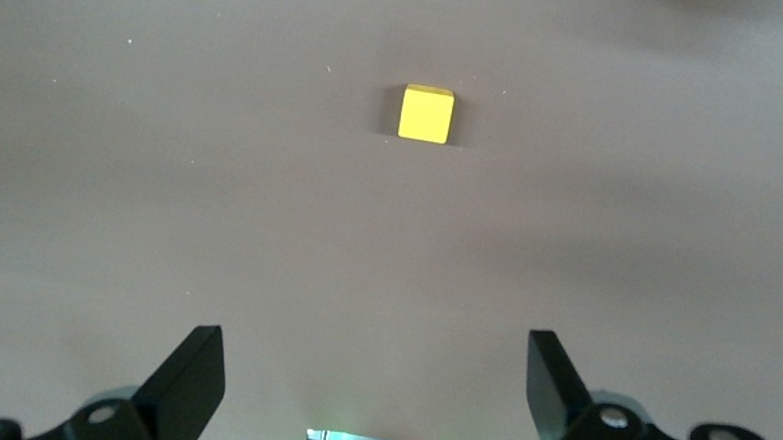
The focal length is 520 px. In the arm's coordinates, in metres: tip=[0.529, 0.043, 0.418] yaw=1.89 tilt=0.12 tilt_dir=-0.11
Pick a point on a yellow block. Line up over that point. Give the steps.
Yellow block: pixel (428, 105)
Where the gripper would land: (418, 130)
Offset right in the image ≈ 0.011 m
Offset up in the image ≈ 0.026 m
Image right, in the arm's axes = (cos(yaw), sin(yaw)) = (cos(1.89), sin(1.89)) = (-0.314, 0.949)
Image up, in the arm's axes = (-sin(yaw), cos(yaw)) = (-0.949, -0.314)
Move = offset right × image right + offset up × image up = 0.011 × (-0.314, 0.949) + 0.026 × (-0.949, -0.314) = (-0.028, 0.002) m
Goal = tip + move = (0.529, 0.043) + (-0.028, 0.002) = (0.501, 0.045) m
Length of the move = √((-0.028)² + 0.002²) = 0.028 m
Already lined up (within 0.02 m)? 0.028 ≥ 0.02, so no
